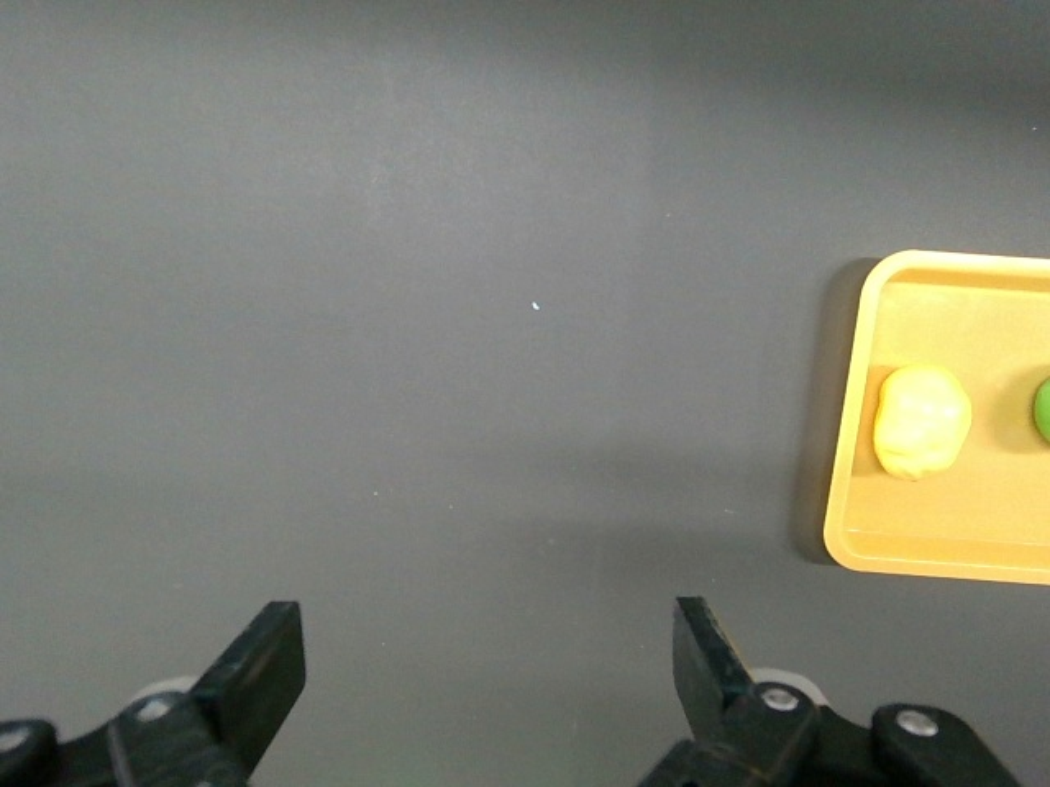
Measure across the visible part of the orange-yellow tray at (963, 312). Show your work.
True size ≈ 26.4 cm
Opposite edges: (935, 574), (956, 254)
Size in the image = √((956 − 935)² + (574 − 254)²) = 321 px
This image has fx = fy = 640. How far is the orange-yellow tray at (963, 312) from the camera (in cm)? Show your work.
Depth = focal length × true size / size in the image = 640 × 26.4 / 321 = 52.6 cm
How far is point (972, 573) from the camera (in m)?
0.531
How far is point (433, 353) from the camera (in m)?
0.535
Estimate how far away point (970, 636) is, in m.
0.568
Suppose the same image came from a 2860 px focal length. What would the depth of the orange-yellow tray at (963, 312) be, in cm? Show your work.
Depth = focal length × true size / size in the image = 2860 × 26.4 / 321 = 235.2 cm
